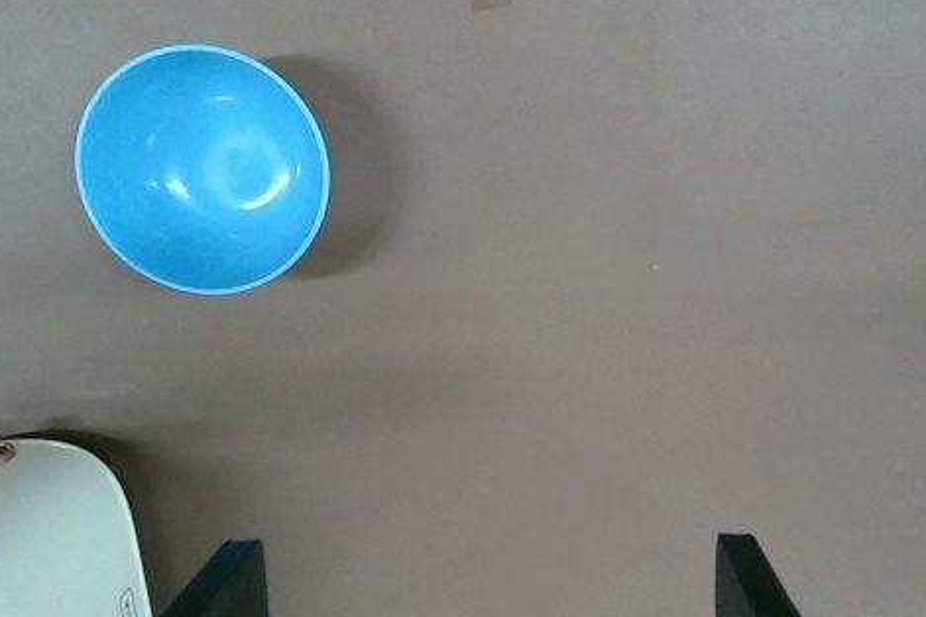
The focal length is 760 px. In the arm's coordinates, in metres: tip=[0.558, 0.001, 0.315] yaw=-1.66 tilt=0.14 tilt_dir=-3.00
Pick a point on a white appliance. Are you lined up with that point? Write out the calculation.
White appliance: pixel (20, 566)
Spot straight below the gripper: (509, 251)
Gap right in the picture ≈ -0.253 m
Gap up in the picture ≈ -0.135 m
Picture right, in the arm's axes = (cos(yaw), sin(yaw)) = (cos(-1.66), sin(-1.66)) = (-0.089, -0.996)
Picture up, in the arm's axes = (-sin(yaw), cos(yaw)) = (0.996, -0.089)
Move = gap right * picture right + gap up * picture up = -0.253 * (-0.089, -0.996) + (-0.135) * (0.996, -0.089) = (-0.112, 0.264) m
Goal = tip + move = (0.558, 0.001) + (-0.112, 0.264) = (0.446, 0.265) m
Length of the move = sqrt((-0.112)^2 + 0.264^2) = 0.287 m
Lined up (within 0.02 m)? 0.287 >= 0.02, so no
